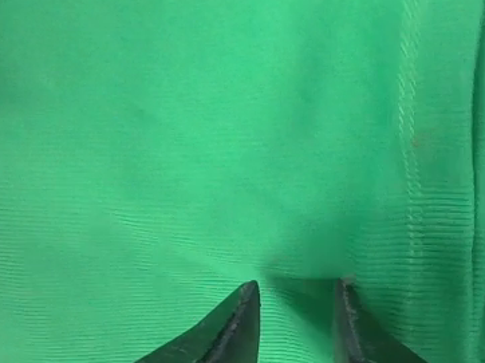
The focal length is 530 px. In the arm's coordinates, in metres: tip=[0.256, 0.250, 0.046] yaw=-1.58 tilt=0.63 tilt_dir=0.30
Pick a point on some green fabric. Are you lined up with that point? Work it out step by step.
Green fabric: at (461, 113)
Where the gripper would land if lowered straight down: (304, 282)
Error right in the image ≈ 0.042 m
Error up in the image ≈ 0.051 m
Image right, in the arm's axes = (cos(yaw), sin(yaw)) = (cos(-1.58), sin(-1.58)) = (-0.009, -1.000)
Image up, in the arm's axes = (-sin(yaw), cos(yaw)) = (1.000, -0.009)
Move = error right × image right + error up × image up = 0.042 × (-0.009, -1.000) + 0.051 × (1.000, -0.009) = (0.051, -0.042) m
Target = tip + move = (0.256, 0.250) + (0.051, -0.042) = (0.307, 0.208) m
Distance to move = √(0.051² + (-0.042)²) = 0.066 m
Lined up (within 0.02 m)? 0.066 ≥ 0.02, so no
